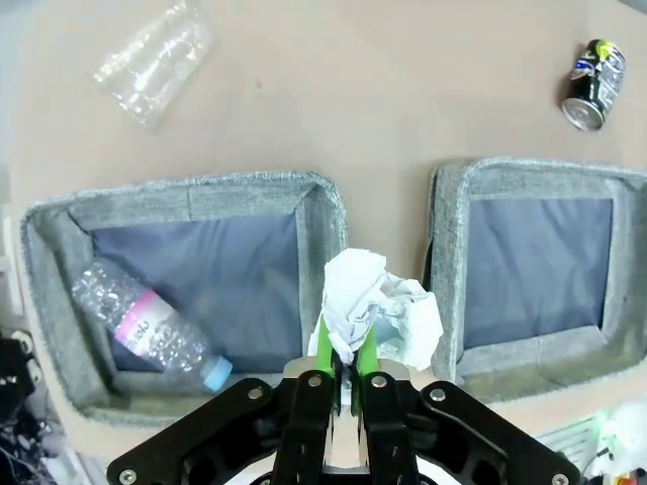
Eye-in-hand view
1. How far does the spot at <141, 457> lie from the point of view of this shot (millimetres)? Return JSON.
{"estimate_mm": 77}
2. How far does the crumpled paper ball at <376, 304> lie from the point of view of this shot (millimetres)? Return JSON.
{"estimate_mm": 138}
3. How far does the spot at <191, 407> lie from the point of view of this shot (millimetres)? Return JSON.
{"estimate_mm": 327}
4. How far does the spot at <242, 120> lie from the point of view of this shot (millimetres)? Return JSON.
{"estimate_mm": 324}
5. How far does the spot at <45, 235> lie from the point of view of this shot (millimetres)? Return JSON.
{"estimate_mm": 272}
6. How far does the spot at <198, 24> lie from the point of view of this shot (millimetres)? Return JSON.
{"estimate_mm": 306}
